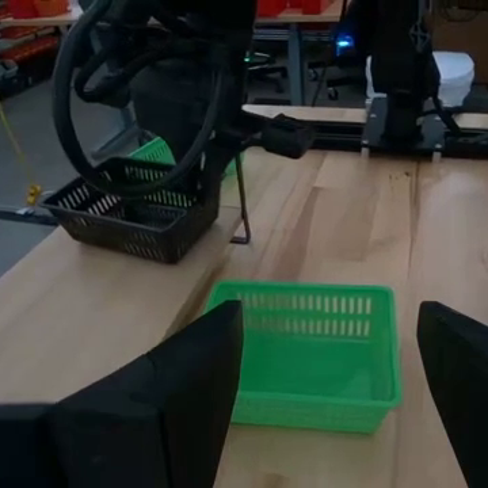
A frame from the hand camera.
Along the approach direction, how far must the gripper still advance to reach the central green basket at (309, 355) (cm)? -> 23.2 centimeters.
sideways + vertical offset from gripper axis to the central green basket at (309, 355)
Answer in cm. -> 0.1 centimeters left and 16.3 centimeters down.
